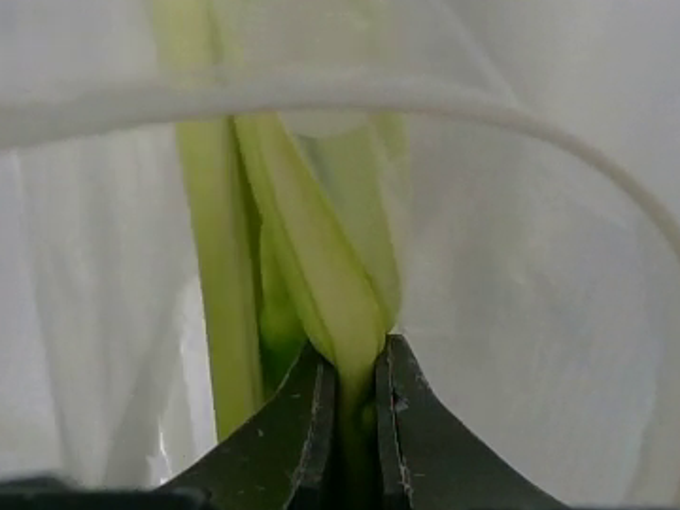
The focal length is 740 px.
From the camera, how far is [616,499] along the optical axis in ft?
0.719

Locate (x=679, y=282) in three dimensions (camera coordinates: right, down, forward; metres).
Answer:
(0.101, 0.008, 0.214)

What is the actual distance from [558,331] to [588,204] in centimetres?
4.0

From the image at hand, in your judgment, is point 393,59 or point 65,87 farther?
point 65,87

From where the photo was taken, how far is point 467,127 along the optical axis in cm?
23.4

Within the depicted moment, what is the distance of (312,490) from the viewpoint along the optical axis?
0.077m

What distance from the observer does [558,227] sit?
0.741 ft

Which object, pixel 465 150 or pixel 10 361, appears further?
pixel 10 361

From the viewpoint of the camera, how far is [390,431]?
95 mm

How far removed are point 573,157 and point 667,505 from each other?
0.354 feet

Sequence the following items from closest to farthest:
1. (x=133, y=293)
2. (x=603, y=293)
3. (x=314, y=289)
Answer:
(x=314, y=289) < (x=603, y=293) < (x=133, y=293)

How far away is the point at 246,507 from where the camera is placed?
0.231 ft

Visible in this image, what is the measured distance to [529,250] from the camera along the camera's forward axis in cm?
22.9

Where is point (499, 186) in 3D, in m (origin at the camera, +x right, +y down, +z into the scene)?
(0.051, -0.022, 0.232)

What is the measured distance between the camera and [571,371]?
224 mm

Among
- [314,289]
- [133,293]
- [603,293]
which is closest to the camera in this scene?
[314,289]

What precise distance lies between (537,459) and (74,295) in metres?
0.176

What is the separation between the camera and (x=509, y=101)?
0.230 metres

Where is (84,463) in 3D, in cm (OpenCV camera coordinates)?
(-9.5, 7.7, 27.9)

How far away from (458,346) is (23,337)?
0.551ft

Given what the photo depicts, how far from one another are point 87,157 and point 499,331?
0.536 feet

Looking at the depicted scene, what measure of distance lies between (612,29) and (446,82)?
53 millimetres

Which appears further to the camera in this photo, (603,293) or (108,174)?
(108,174)
